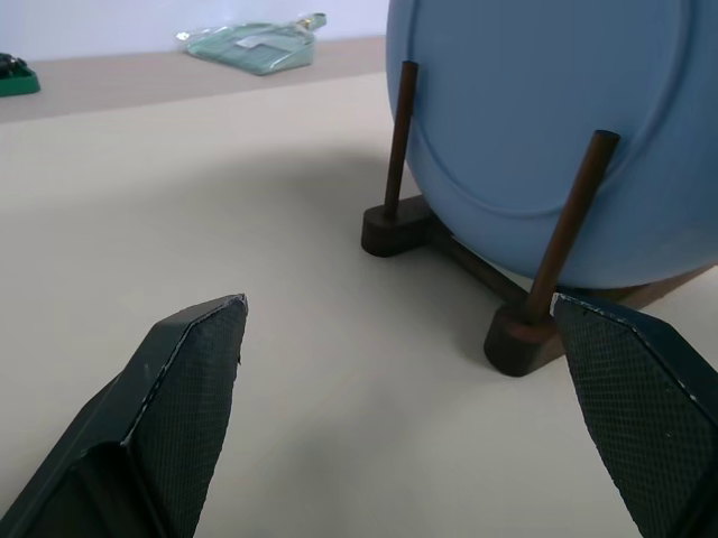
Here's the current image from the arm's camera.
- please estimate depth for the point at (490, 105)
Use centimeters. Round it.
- Approx. 17cm.
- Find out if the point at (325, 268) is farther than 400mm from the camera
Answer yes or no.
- No.
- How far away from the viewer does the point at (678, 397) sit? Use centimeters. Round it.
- Approx. 6cm.
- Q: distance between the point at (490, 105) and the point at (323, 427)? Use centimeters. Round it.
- Approx. 14cm.
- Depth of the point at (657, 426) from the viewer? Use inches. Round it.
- Approx. 3in.
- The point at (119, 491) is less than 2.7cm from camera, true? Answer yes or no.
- No.
